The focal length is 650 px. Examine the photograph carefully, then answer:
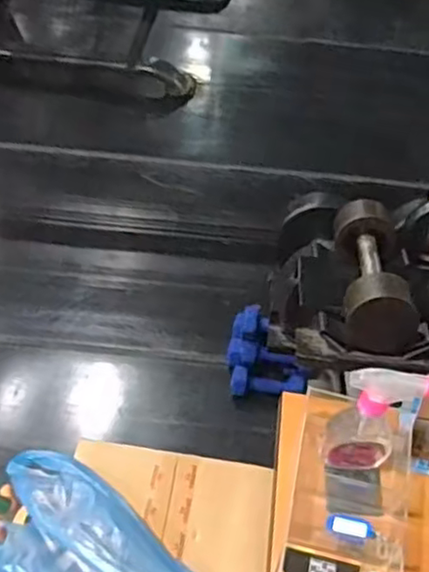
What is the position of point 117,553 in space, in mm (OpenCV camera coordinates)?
(-108, 297, 715)

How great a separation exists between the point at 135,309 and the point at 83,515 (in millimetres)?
1441

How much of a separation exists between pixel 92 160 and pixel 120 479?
6.412 feet

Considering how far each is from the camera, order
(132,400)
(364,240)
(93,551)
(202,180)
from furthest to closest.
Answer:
(202,180) > (132,400) > (364,240) > (93,551)

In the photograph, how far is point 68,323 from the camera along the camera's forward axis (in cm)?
208.1

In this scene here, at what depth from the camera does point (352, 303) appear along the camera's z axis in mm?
843

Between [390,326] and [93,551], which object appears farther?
[390,326]

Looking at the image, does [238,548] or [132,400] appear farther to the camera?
[132,400]

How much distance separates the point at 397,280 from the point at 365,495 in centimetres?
28.1

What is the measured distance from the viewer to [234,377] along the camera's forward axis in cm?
182.9

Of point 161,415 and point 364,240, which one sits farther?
point 161,415

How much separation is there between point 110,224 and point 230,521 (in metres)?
1.948

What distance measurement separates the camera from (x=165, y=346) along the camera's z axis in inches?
77.20

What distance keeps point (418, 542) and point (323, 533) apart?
11.5 centimetres

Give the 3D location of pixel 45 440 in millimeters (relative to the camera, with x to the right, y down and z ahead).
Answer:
(-468, 430, 1801)

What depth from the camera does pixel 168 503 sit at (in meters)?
0.835

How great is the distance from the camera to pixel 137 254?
257.4cm

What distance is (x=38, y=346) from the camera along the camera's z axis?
193.0 cm

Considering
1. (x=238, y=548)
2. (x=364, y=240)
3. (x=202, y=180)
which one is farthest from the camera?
(x=202, y=180)

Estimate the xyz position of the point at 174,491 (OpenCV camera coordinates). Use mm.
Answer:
(-52, 270, 848)

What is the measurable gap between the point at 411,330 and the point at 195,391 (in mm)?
1152

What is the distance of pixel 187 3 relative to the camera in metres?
2.692

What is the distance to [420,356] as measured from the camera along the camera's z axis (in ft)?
2.882
